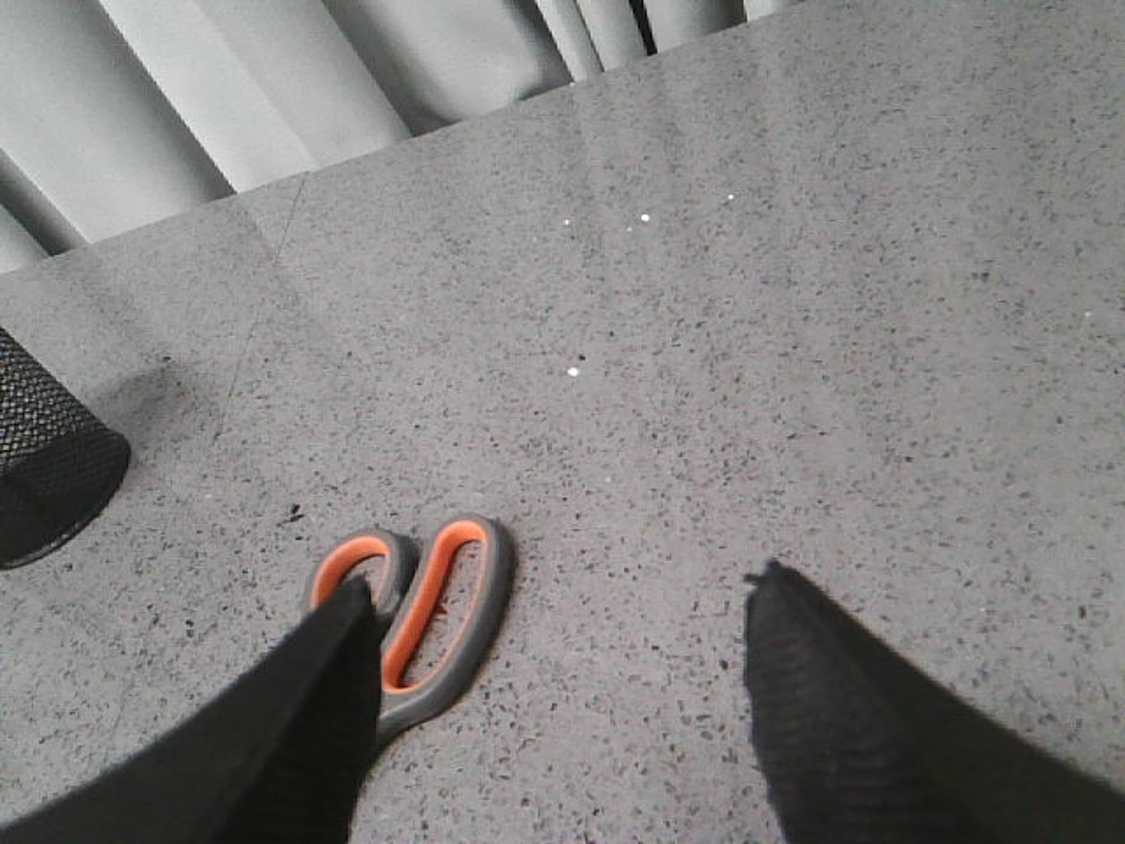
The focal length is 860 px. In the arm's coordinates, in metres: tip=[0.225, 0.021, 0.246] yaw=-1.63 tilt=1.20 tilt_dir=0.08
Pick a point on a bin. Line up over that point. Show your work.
Bin: at (44, 468)
Spot straight below the gripper: below the image
Error right in the image ≈ -0.287 m
Error up in the image ≈ 0.209 m
Image right, in the arm's axes = (cos(yaw), sin(yaw)) = (cos(-1.63), sin(-1.63)) = (-0.059, -0.998)
Image up, in the arm's axes = (-sin(yaw), cos(yaw)) = (0.998, -0.059)
Move = error right × image right + error up × image up = -0.287 × (-0.059, -0.998) + 0.209 × (0.998, -0.059) = (0.226, 0.274) m
New position = tip + move = (0.225, 0.021) + (0.226, 0.274) = (0.451, 0.295) m
Distance to move = √(0.226² + 0.274²) = 0.355 m
Lined up before the move (within 0.02 m)? 0.355 ≥ 0.02, so no
